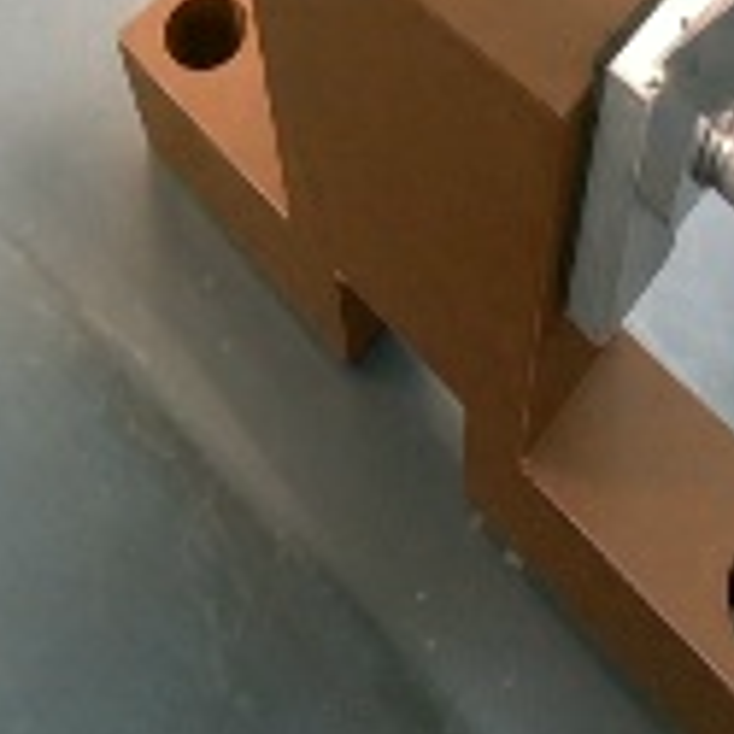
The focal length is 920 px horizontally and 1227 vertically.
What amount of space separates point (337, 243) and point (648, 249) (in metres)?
0.069

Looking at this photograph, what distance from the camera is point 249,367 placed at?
0.699 feet

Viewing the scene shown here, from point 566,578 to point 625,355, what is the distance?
0.034 meters

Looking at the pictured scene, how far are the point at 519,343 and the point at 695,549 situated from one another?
4.7 centimetres

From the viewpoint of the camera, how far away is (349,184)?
156 mm

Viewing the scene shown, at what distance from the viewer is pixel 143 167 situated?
234 mm

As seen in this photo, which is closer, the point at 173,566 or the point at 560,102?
the point at 560,102

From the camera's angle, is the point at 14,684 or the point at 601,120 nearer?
the point at 601,120

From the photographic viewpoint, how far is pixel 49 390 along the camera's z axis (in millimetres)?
185

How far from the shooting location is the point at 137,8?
0.831 ft

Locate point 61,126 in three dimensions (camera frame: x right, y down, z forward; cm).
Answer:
(-8.0, -4.7, 24.0)

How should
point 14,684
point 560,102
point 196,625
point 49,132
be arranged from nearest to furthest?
point 560,102, point 14,684, point 196,625, point 49,132

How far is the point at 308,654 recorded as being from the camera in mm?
167

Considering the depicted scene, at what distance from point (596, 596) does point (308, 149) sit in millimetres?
80

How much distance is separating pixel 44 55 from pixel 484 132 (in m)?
0.172

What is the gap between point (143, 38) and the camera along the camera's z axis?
0.210 m

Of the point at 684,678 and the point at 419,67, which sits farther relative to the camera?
the point at 684,678

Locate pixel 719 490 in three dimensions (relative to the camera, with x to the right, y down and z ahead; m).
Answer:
(0.063, 0.016, 0.162)

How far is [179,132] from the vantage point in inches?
8.34

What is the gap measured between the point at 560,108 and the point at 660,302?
0.398 feet

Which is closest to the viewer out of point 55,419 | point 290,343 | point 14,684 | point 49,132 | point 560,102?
point 560,102

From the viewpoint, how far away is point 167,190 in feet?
0.758

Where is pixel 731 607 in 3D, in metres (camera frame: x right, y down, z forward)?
(0.074, 0.037, 0.184)
